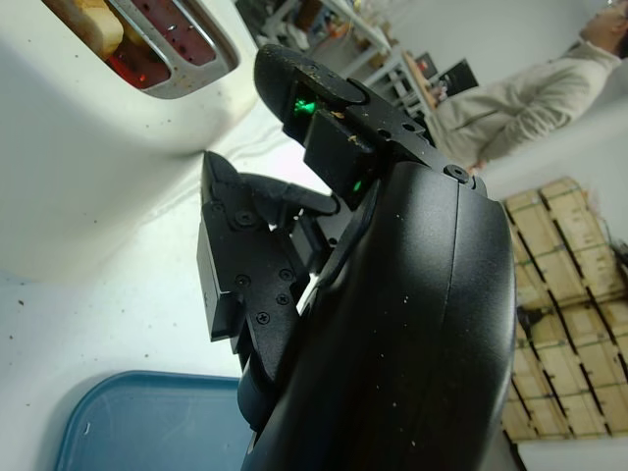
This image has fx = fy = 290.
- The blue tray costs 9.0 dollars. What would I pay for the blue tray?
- The blue tray costs 9.0 dollars.
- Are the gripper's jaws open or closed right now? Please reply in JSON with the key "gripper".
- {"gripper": "open"}
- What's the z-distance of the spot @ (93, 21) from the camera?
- around 104mm
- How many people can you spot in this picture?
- Just one
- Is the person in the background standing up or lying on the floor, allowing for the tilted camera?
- The person is standing up.
